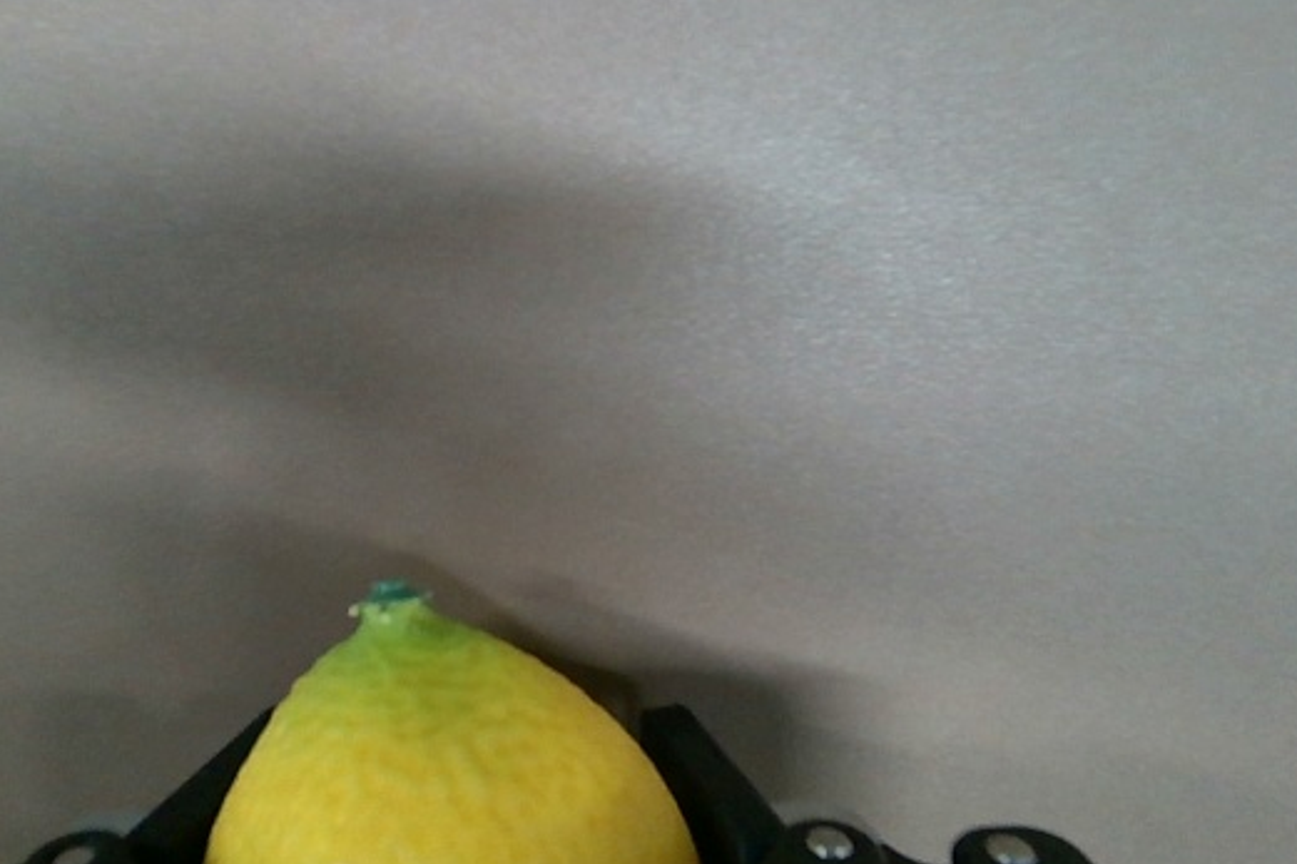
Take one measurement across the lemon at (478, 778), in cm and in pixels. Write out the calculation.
True size ≈ 5.1 cm
Edges: (237, 778), (658, 778)
Size in pixels = 658 - 237 = 421 px
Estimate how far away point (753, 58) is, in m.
0.134
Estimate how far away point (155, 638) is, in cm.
14.7
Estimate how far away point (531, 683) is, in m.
0.122
